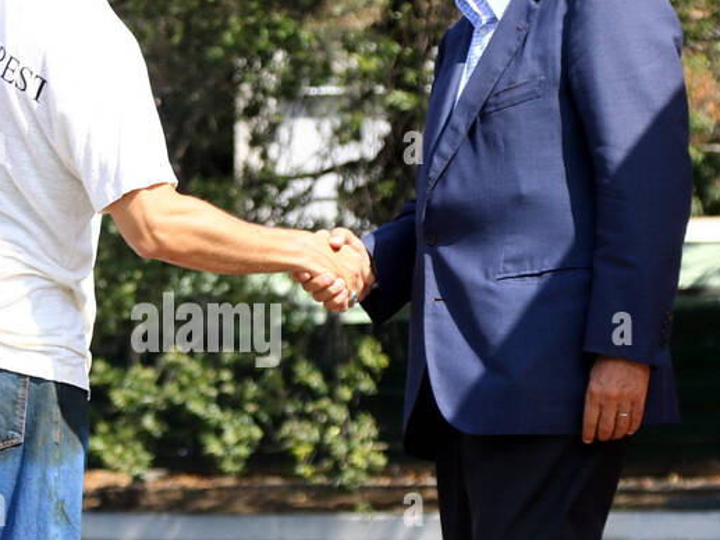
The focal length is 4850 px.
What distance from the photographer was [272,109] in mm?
36166

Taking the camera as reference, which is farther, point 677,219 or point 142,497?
point 142,497

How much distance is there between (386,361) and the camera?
36582mm

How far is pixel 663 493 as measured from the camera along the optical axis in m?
39.8

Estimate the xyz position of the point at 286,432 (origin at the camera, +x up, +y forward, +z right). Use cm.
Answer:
(-120, 3592, -55)

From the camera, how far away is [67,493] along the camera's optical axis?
329 inches

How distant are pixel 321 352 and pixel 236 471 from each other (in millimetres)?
1113

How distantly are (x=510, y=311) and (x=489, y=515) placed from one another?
39 cm

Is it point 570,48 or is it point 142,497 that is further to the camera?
point 142,497

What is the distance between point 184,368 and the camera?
3528 cm

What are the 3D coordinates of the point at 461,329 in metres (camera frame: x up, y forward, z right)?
(-0.11, 9.26, 0.19)

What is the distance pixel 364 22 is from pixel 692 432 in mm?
6050

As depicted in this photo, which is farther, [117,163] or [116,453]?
[116,453]

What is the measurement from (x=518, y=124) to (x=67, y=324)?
1.23 metres

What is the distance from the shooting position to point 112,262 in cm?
3541

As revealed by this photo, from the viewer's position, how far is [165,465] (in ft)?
133

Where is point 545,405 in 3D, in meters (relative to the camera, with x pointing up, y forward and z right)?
(-0.25, 8.97, 0.34)

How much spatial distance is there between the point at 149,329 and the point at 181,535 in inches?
110

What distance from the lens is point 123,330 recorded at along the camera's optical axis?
118 ft

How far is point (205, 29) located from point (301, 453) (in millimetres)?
3215

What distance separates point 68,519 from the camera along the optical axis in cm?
836
